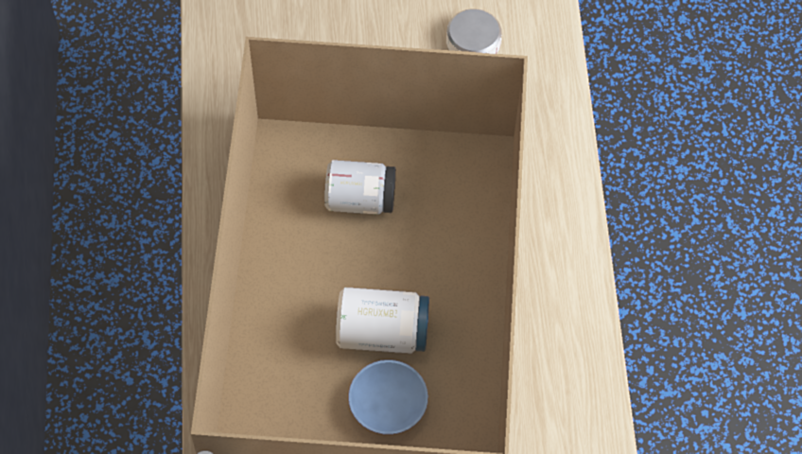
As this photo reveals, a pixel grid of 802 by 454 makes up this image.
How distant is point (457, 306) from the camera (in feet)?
8.298

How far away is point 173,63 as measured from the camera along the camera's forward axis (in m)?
3.651

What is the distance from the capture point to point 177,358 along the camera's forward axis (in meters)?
3.343

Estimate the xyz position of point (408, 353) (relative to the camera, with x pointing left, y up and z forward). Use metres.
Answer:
(-0.010, -0.180, 2.495)

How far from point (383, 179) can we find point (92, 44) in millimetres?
1323

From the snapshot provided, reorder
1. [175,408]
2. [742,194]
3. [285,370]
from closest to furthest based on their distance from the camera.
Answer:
[285,370] < [175,408] < [742,194]

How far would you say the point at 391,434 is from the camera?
2438 millimetres

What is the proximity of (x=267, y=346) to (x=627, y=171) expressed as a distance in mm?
1264

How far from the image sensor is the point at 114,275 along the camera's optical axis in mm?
3423

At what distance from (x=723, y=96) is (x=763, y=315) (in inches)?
19.62

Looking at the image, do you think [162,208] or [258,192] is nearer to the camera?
[258,192]

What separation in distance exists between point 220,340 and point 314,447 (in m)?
0.266

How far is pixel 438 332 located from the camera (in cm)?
251.0

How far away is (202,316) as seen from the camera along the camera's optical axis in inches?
99.26

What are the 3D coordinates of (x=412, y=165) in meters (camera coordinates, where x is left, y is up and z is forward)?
(-0.018, 0.093, 2.637)

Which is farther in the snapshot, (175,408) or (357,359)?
(175,408)

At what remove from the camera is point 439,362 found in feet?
8.164
